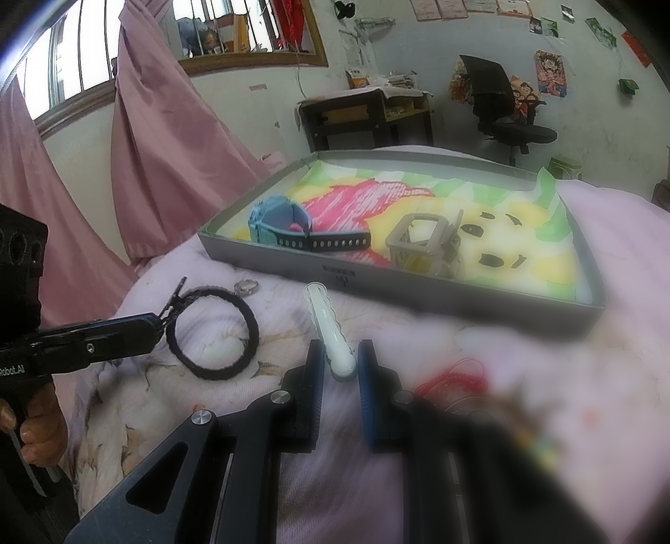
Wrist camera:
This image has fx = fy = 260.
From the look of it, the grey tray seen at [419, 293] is 14.8 cm from the camera.
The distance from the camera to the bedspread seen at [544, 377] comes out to 9.7 cm.
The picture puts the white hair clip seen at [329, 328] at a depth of 12.6 cm.
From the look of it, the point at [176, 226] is 54.4 cm from the camera.
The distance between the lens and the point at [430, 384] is 12.3 cm.
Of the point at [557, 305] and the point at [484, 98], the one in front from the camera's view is the point at [557, 305].
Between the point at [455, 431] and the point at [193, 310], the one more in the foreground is the point at [455, 431].
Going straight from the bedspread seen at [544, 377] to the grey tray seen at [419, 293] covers 9.2 cm.
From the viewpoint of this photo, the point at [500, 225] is 21.6 cm away.
